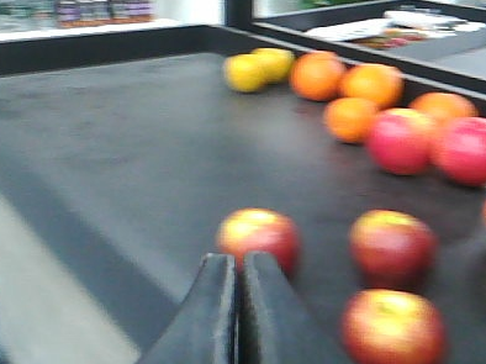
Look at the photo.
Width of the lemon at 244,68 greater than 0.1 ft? yes
